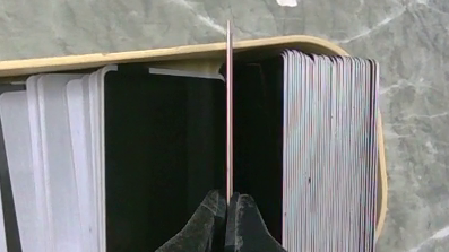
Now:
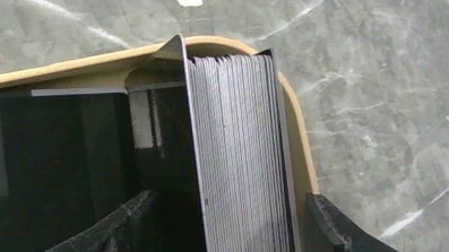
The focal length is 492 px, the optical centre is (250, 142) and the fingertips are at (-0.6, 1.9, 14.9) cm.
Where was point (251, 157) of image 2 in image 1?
[342, 151]
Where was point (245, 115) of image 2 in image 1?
[341, 113]
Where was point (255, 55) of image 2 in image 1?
[354, 55]
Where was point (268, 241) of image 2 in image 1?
[350, 219]
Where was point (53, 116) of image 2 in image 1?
[165, 94]
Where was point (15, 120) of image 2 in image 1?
[133, 93]
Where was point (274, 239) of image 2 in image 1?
[355, 218]
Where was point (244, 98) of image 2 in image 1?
[343, 98]
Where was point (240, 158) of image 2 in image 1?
[330, 151]
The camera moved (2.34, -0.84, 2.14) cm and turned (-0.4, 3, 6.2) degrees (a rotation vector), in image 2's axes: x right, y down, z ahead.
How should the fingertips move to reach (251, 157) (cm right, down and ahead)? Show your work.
Same point in image 1: (342, 151)
Lens distortion: small
With the camera's turn undone = (342, 151) rotated by (0.4, -3, -6.2) degrees = (316, 139)
Shift in x = 316 - 251 = 65 px
Pixels from centre = 316 - 250 = 66 px
Depth = (focal length * move right - pixels from centre * move ahead) / shift = (492 * 2.34 - 66 * 2.14) / 65 = (1151.28 - 141.24) / 65 = 1010.04 / 65 = 15.5 cm
Right of the camera = (x - centre x) * depth / focal length = (251 - 250) * 15.5 / 492 = 0.0 cm
Down from the camera = (y - centre y) * depth / focal length = (157 - 142) * 15.5 / 492 = 0.5 cm
Offset = (right, down, depth) - fingertips = (0.0, 0.5, 15.5) - (-0.6, 1.9, 14.9) = (0.6, -1.4, 0.6) cm
Is that point where the fingertips would close? maybe
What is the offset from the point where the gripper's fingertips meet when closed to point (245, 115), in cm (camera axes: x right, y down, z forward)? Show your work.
Same point in image 1: (341, 113)
Lens distortion: small
With the camera's turn undone = (341, 113) rotated by (0.4, -3, -6.2) degrees = (311, 102)
Shift in x = 311 - 245 = 66 px
Pixels from centre = 311 - 250 = 61 px
Depth = (focal length * move right - pixels from centre * move ahead) / shift = (492 * 2.34 - 61 * 2.14) / 66 = (1151.28 - 130.54) / 66 = 1020.74 / 66 = 15.5 cm
Right of the camera = (x - centre x) * depth / focal length = (245 - 250) * 15.5 / 492 = -0.2 cm
Down from the camera = (y - centre y) * depth / focal length = (115 - 142) * 15.5 / 492 = -0.9 cm
Offset = (right, down, depth) - fingertips = (-0.2, -0.9, 15.5) - (-0.6, 1.9, 14.9) = (0.4, -2.8, 0.6) cm
Is that point where the fingertips would close? no
